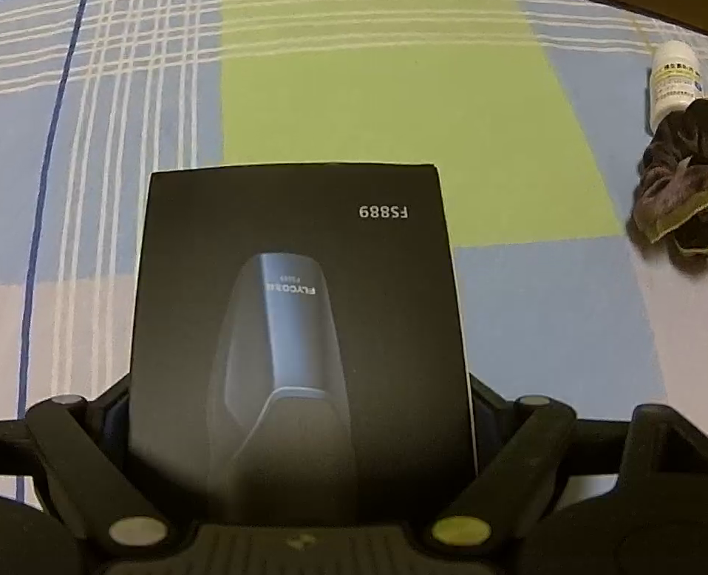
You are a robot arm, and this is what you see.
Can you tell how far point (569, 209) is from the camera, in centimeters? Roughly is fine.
I'd estimate 20 centimeters.
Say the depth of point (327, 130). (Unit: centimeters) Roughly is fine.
It's 20 centimeters away.
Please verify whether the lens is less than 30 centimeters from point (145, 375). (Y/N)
Y
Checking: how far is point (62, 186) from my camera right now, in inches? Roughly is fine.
It's about 7 inches away.
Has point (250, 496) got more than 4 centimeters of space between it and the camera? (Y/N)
Y
